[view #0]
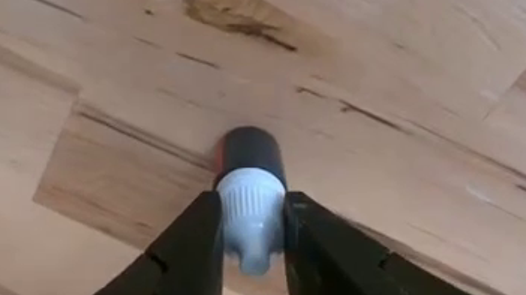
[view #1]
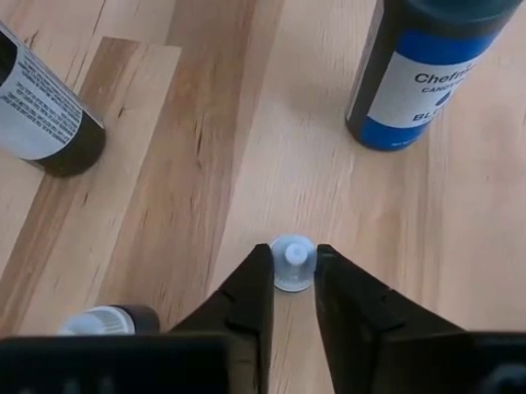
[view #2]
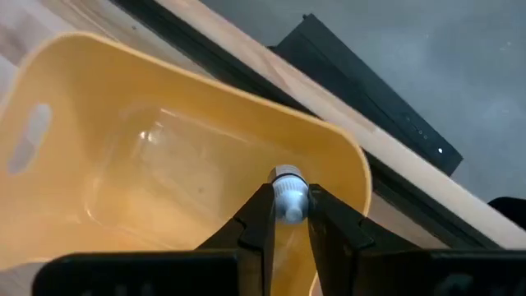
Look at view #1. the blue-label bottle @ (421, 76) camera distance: 10.5 centimeters
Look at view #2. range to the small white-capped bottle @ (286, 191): 10.1 centimeters
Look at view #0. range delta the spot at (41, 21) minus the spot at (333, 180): -2.4 centimeters
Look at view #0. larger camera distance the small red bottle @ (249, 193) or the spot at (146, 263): the small red bottle @ (249, 193)
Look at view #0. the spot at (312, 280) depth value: 8.4 centimeters
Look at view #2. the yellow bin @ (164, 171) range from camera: 21.7 centimeters
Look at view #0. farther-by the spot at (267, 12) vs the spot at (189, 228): 3.8 centimeters
